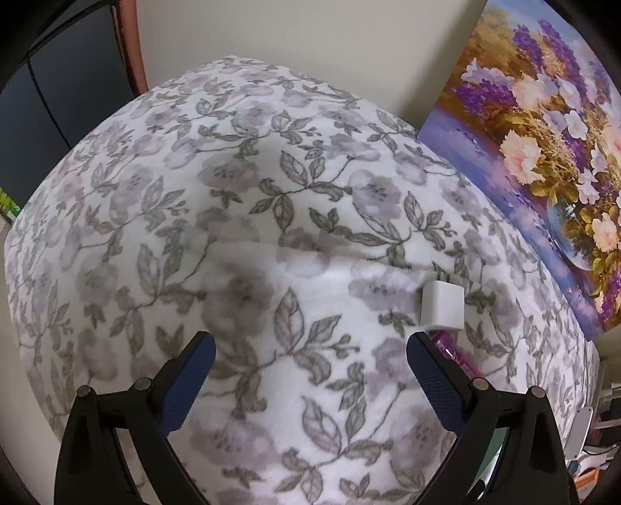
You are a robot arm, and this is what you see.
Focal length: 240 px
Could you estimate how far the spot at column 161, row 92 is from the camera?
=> About 31.3 centimetres
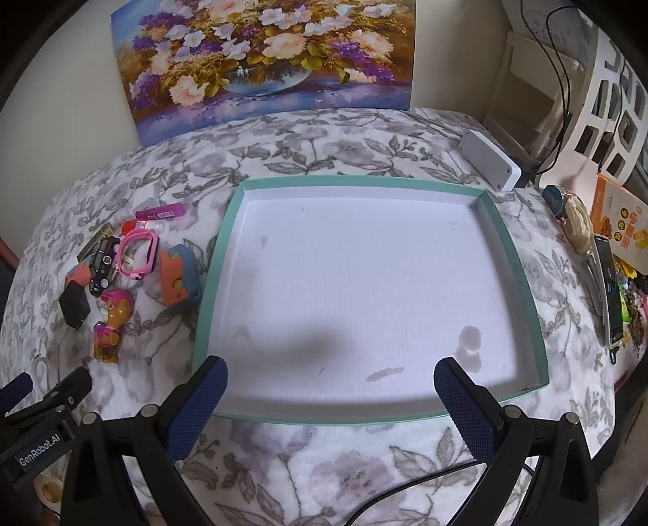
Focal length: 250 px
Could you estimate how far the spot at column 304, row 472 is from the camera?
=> About 14.8 centimetres
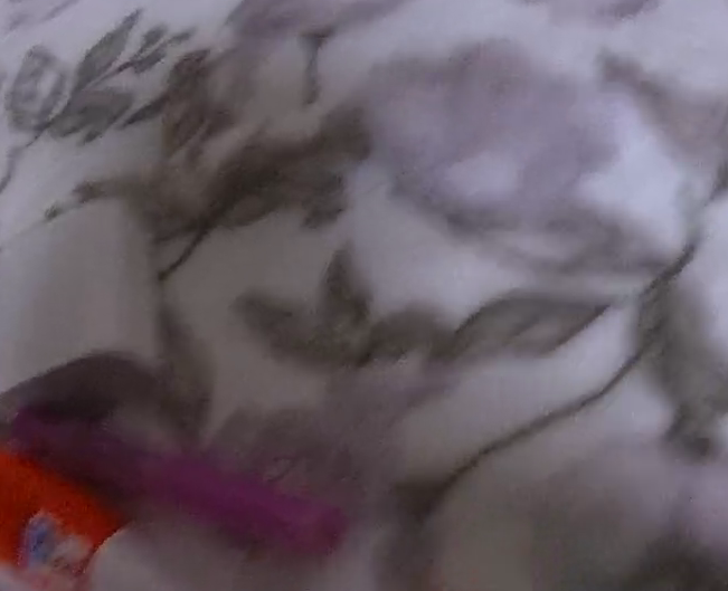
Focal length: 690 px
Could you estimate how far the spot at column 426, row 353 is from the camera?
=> About 14.9 centimetres
